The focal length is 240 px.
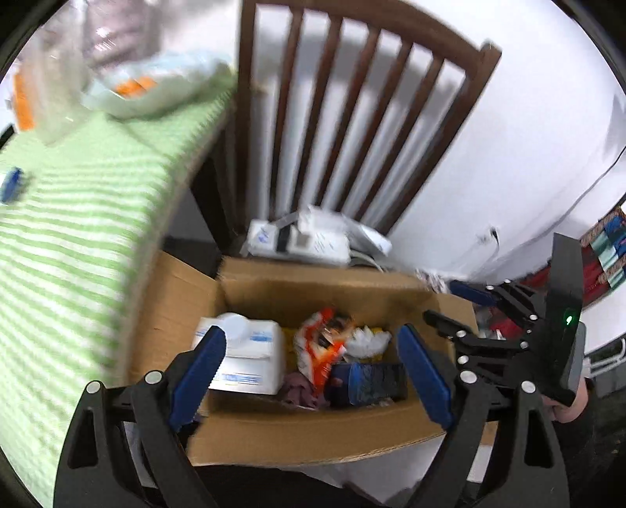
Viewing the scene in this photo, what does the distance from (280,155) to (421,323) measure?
37.0 centimetres

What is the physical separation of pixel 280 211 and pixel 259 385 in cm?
39.5

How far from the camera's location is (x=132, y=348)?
0.146 m

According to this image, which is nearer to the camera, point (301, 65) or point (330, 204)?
point (301, 65)

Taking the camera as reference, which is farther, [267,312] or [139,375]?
[267,312]

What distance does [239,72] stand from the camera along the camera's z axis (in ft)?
0.821

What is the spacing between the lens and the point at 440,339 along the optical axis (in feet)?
0.959

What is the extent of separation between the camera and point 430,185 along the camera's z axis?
1.952 feet

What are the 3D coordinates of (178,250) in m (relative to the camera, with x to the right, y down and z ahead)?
(-0.520, -0.048, 0.847)

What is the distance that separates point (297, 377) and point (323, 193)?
0.339 metres

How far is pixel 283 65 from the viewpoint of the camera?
0.258m

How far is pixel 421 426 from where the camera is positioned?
0.559 ft

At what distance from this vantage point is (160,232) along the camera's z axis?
0.181 meters

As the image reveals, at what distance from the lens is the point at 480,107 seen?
0.363 meters

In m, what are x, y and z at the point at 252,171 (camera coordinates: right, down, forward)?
(-0.109, -0.173, 0.424)

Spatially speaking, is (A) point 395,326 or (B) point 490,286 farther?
(A) point 395,326

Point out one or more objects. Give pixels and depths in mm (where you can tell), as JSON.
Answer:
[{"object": "dark blue flat packet", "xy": [371, 381], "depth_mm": 305}, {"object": "bench", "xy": [70, 241]}, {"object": "crumpled white tissue", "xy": [368, 340], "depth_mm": 393}, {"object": "dark wooden slatted chair", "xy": [348, 117], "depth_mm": 328}, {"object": "orange-and-white crinkled snack wrapper", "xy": [319, 343], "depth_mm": 323}, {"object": "open brown cardboard box", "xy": [313, 433], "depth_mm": 170}]

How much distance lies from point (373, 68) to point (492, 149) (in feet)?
1.413
